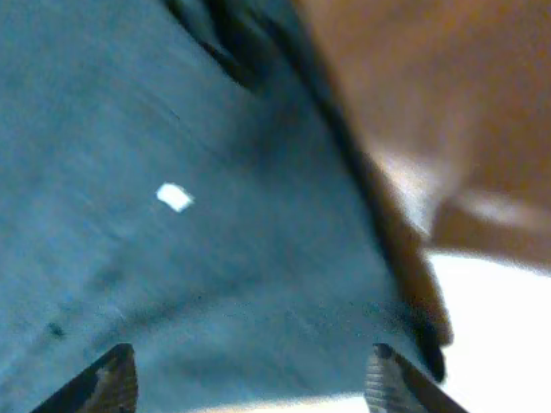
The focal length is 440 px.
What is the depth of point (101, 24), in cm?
14.3
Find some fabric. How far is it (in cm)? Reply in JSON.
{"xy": [134, 86], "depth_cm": 14.4}
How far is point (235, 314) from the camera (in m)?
0.155
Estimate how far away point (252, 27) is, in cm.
11.7
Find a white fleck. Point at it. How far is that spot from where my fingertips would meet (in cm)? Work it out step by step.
Where the fingertips would meet: pixel (249, 379), depth: about 9.5 cm
White fleck: pixel (172, 195), depth: about 15.2 cm
Forward = object depth - fingertip depth = 15.2 - 9.5 = 5.7 cm
Right of the fingertips: about -2.7 cm
Down from the fingertips: about -4.3 cm
Total distance = sqrt(forward^2 + right^2 + down^2) = sqrt(5.7^2 + (-2.7)^2 + (-4.3)^2) = 7.6 cm
